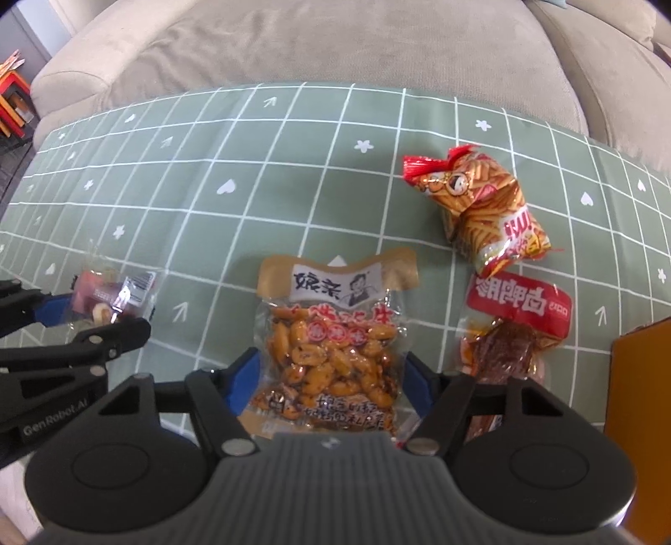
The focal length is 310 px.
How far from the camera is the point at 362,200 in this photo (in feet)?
0.658

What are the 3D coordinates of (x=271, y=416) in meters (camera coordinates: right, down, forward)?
(-0.028, 0.061, 0.134)

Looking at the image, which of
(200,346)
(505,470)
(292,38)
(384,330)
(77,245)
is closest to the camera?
(505,470)

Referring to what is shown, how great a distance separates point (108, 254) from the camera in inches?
8.38

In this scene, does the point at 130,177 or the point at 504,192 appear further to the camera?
the point at 130,177

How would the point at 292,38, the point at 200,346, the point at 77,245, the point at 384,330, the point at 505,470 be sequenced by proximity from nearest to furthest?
1. the point at 505,470
2. the point at 384,330
3. the point at 200,346
4. the point at 77,245
5. the point at 292,38

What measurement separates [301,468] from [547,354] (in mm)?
172

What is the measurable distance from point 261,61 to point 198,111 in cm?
10.4

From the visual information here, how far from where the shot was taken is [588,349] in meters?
0.150

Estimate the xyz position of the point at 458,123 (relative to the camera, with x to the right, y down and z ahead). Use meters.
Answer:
(0.104, -0.131, 0.218)

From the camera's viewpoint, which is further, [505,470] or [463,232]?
[463,232]

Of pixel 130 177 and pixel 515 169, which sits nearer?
pixel 515 169

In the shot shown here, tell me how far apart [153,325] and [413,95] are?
0.909 feet

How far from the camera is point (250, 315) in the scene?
0.601ft

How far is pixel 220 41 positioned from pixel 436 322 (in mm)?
428

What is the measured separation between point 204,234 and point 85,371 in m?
0.130

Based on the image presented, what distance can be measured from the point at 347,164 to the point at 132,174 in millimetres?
202

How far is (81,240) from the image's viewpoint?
224 mm

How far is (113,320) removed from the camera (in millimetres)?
145

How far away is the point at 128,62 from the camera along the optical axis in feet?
1.263

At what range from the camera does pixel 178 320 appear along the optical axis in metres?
0.187

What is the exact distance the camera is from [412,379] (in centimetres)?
11.5

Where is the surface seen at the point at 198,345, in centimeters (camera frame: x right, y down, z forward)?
(-8.2, 3.9, 18.0)
